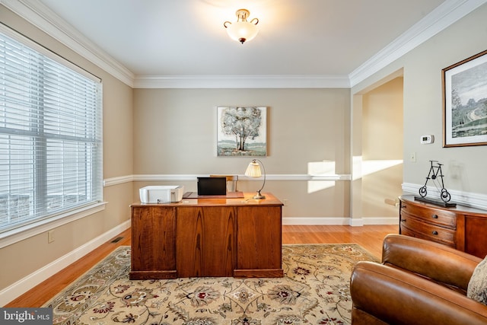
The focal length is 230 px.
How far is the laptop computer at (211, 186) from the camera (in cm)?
284.4
